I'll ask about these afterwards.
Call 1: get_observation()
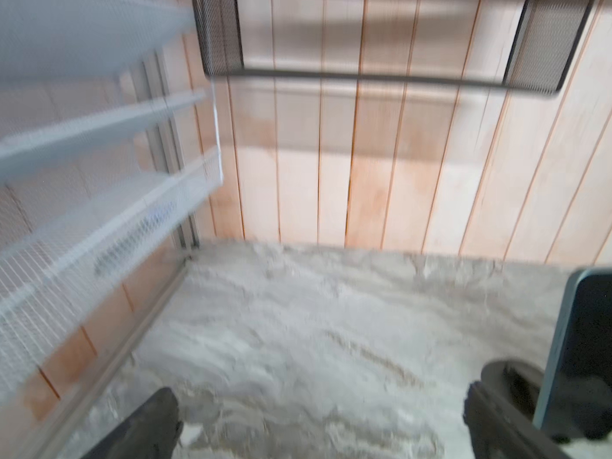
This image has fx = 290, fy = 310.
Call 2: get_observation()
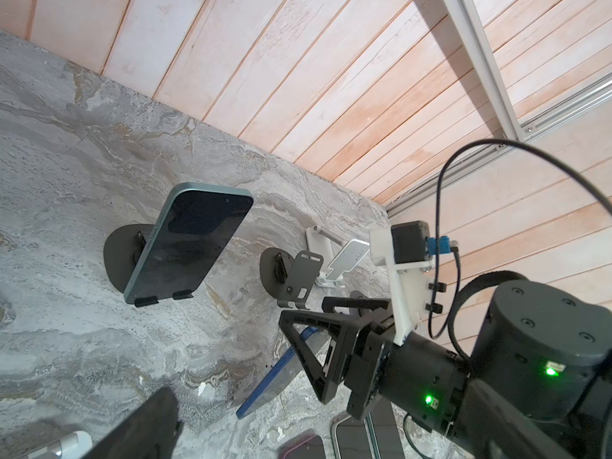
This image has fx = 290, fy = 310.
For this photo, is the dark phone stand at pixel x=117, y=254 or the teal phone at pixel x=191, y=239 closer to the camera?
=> teal phone
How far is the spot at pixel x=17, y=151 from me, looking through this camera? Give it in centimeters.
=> 29.9
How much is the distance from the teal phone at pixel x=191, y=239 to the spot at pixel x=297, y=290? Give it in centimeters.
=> 20.9
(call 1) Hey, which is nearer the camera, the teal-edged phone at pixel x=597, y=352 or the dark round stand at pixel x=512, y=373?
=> teal-edged phone
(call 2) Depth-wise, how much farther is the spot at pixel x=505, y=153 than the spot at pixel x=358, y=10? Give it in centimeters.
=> 32.2
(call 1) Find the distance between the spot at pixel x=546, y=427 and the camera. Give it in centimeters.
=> 22.8
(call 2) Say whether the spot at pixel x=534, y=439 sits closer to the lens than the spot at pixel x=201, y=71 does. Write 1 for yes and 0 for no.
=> 1
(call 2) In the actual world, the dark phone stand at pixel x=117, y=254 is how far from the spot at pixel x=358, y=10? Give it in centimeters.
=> 42.9
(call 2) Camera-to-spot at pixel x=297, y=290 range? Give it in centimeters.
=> 43.4
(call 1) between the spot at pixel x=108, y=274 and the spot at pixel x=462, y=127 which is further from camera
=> spot at pixel x=462, y=127
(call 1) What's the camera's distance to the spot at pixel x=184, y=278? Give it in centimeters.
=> 44.9
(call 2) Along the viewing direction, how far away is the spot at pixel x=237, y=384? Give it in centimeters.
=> 35.2
